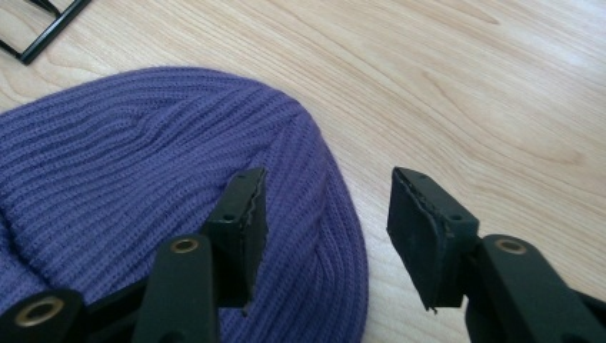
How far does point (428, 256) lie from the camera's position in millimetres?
78

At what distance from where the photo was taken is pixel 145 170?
0.158m

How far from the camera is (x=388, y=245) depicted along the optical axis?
0.514 ft

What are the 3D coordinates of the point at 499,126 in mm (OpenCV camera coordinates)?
(112, -26, 174)

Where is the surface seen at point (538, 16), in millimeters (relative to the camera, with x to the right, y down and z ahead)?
(148, -98, 193)

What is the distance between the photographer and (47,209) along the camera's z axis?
15.0 cm

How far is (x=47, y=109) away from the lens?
0.531 ft

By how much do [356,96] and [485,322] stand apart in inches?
5.34

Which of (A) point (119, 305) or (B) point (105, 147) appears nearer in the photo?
(A) point (119, 305)

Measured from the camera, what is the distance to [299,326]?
0.420 ft

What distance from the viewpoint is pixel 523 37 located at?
0.189 meters

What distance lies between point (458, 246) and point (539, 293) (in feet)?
0.063

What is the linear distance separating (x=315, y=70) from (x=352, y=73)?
2.2 cm

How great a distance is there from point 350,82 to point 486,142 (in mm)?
83

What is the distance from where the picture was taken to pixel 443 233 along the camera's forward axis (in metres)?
0.072

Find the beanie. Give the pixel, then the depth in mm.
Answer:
(165,157), 160 mm

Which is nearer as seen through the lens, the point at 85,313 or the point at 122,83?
the point at 85,313

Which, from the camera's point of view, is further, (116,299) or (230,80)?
(230,80)
